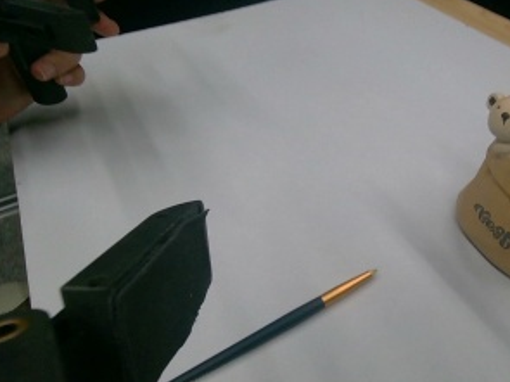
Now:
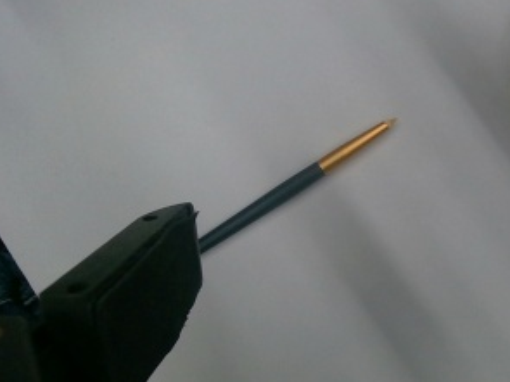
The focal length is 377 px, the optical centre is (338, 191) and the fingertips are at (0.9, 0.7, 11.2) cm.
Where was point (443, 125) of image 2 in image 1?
[411, 276]
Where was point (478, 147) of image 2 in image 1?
[438, 291]
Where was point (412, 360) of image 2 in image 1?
out of view
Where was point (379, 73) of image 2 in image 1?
[363, 242]
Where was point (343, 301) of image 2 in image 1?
out of view
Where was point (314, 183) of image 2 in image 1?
[315, 315]
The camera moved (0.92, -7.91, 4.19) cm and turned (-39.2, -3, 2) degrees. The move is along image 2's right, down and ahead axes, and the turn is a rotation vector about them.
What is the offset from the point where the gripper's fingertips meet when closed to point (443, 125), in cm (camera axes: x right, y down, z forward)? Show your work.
In image 1: (411, 276)
Lens distortion: small
Without the rotation = (411, 276) rotated by (39.2, 3, -2) degrees = (439, -1)
Disparity in y = -1 - 125 = -126 px
Pixels from centre = -1 - 191 = -192 px
Depth = (focal length * move down - pixels from centre * move ahead) / disparity = (377 * (-7.91) - (-192) * 4.19) / (-126) = (-2982.07 - (-804.48)) / (-126) = -2177.59 / (-126) = 17.3 cm
Right of the camera = (x - centre x) * depth / focal length = (443 - 338) * 17.3 / 377 = 4.8 cm
Down from the camera = (y - centre y) * depth / focal length = (125 - 191) * 17.3 / 377 = -3.0 cm
From the fingertips = (right, down, depth) - fingertips = (4.8, -3.0, 17.3) - (0.9, 0.7, 11.2) = (3.9, -3.7, 6.1) cm
Would the fingertips close on that exact spot? no
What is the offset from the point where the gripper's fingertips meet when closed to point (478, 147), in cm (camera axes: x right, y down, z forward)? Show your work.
In image 1: (438, 291)
Lens distortion: small
Without the rotation = (438, 291) rotated by (39.2, 3, -2) degrees = (466, 15)
Disparity in y = 15 - 147 = -132 px
Pixels from centre = 15 - 191 = -176 px
Depth = (focal length * move down - pixels from centre * move ahead) / disparity = (377 * (-7.91) - (-176) * 4.19) / (-132) = (-2982.07 - (-737.44)) / (-132) = -2244.63 / (-132) = 17.0 cm
Right of the camera = (x - centre x) * depth / focal length = (478 - 338) * 17.0 / 377 = 6.3 cm
Down from the camera = (y - centre y) * depth / focal length = (147 - 191) * 17.0 / 377 = -2.0 cm
From the fingertips = (right, down, depth) - fingertips = (6.3, -2.0, 17.0) - (0.9, 0.7, 11.2) = (5.4, -2.7, 5.8) cm
Would the fingertips close on that exact spot? no
